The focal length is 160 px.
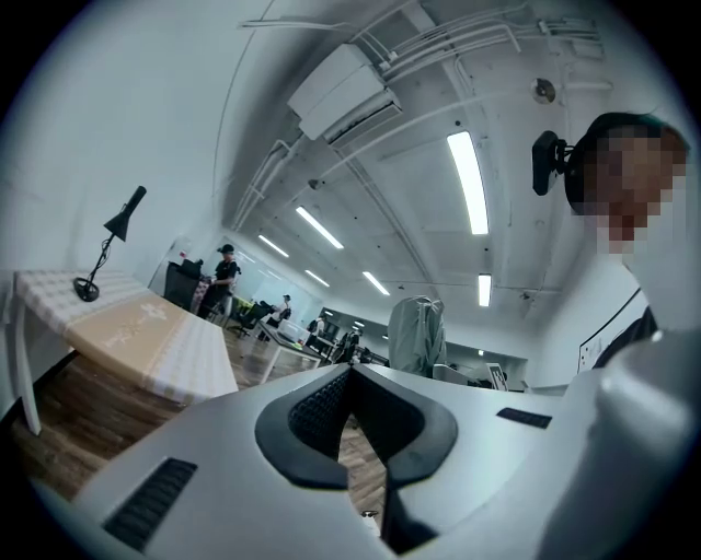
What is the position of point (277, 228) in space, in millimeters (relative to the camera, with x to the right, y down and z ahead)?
(-2517, -1863, 5366)

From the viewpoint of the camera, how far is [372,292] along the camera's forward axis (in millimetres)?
6331

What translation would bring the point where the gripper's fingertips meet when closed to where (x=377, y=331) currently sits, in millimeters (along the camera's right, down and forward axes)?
(932, 1691, 5383)

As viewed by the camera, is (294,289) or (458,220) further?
(294,289)

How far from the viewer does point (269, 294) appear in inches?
198.69

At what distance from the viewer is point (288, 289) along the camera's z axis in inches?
208.98

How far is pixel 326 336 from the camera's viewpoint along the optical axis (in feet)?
17.785

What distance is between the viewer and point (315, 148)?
2.341 m

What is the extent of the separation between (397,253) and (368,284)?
253.7 centimetres

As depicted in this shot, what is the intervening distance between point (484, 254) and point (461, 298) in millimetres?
1952

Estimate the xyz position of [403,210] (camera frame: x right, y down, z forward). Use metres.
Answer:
(0.930, -1.229, 2.666)

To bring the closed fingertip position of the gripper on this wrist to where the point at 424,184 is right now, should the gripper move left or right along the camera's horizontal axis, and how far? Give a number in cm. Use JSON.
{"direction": "right", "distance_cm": 106.7}

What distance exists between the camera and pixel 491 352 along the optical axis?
3235mm

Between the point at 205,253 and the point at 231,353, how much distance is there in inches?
150.53

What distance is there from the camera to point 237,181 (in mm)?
2727

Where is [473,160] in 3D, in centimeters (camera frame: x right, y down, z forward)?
(108.0, -106.1, 105.1)

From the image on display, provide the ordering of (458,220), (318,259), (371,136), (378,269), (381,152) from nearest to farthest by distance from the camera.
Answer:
(371,136) < (381,152) < (458,220) < (378,269) < (318,259)

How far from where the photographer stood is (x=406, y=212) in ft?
8.749

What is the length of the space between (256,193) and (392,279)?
4.374 m

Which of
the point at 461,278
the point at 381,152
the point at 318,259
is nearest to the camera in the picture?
the point at 381,152

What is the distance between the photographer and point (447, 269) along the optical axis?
11.191 ft

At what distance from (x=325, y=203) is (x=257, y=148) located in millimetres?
1802

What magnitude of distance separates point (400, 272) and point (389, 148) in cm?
337.9

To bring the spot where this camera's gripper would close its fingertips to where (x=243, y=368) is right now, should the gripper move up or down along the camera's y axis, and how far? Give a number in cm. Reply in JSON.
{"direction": "down", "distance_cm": 132.8}

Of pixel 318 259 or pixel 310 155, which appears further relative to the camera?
pixel 318 259

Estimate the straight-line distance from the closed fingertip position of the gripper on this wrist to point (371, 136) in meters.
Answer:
2.472

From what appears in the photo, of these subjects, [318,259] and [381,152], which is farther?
[318,259]
